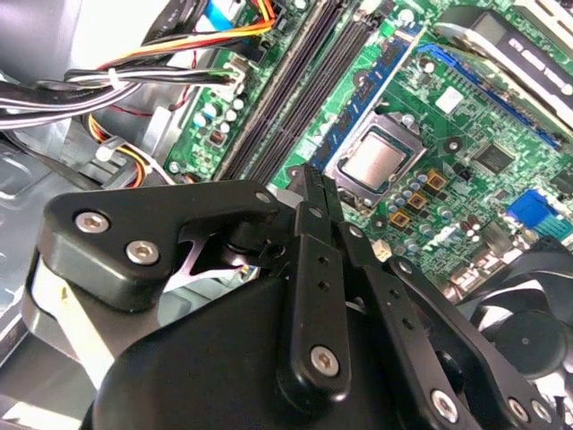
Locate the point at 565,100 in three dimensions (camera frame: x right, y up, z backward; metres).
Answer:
(0.117, 0.047, -0.147)

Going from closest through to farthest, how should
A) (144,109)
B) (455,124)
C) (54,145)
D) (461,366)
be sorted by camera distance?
1. (461,366)
2. (54,145)
3. (455,124)
4. (144,109)

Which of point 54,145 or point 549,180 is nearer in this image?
point 54,145

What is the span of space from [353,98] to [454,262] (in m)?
0.172

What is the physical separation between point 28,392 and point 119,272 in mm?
199

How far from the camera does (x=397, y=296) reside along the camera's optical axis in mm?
97

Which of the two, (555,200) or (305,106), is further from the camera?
(555,200)

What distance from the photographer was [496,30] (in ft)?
0.446

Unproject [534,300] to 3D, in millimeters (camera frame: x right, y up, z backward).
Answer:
(145, -51, -203)

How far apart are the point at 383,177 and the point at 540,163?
0.105 m

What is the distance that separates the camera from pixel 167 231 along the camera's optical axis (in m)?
0.084

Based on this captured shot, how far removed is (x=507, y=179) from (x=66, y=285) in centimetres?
26.5

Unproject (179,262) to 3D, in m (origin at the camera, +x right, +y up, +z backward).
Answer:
(-0.029, -0.014, -0.098)

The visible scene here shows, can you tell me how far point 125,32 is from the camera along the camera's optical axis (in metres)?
0.222

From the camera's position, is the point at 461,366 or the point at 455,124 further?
the point at 455,124

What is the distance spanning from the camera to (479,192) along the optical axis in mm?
249

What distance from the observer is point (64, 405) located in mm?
206

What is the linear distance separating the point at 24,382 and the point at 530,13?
34.5 cm

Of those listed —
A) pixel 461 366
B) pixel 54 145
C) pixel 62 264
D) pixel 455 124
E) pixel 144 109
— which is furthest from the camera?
pixel 144 109

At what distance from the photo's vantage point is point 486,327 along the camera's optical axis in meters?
0.231

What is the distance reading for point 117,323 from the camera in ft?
0.228

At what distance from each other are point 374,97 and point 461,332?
11.5 centimetres

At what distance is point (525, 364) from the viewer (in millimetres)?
182
